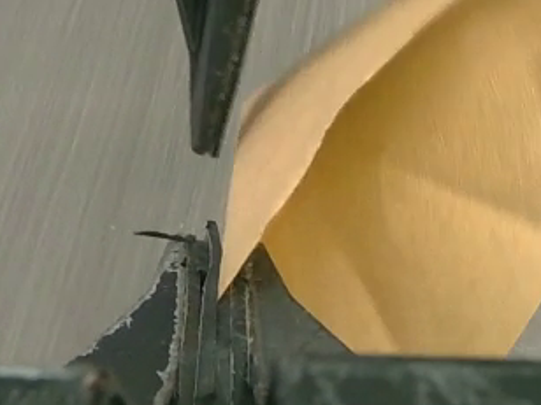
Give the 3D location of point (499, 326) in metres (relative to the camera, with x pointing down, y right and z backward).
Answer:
(0.029, 0.053, -0.165)

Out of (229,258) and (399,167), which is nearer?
(229,258)

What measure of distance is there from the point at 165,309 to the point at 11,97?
0.668m

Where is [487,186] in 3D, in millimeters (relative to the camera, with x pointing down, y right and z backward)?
(-4, 50, -164)

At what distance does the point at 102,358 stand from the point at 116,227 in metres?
0.543

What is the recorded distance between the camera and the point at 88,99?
68.6 centimetres

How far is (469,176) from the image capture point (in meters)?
0.165

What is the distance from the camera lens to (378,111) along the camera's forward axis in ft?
0.546

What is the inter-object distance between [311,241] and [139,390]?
0.344 ft

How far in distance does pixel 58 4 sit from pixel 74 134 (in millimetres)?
187

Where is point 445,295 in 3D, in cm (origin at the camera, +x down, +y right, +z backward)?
(2.2, 4.2, -16.9)

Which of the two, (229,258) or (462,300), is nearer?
(229,258)

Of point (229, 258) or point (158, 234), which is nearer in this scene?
point (229, 258)

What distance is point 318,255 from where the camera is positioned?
0.563 ft

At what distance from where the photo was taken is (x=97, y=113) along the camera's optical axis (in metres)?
0.676

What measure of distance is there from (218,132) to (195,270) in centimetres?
5.7

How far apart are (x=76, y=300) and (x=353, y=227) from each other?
45.8cm

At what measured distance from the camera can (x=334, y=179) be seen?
17.1 cm

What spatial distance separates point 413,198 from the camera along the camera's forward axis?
170 millimetres

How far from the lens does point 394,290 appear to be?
17.1 cm

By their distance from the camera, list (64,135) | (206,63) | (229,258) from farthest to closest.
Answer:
(64,135) > (206,63) > (229,258)

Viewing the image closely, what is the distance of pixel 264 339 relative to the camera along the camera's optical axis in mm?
89

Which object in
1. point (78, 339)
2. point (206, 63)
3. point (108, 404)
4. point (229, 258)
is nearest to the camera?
point (108, 404)
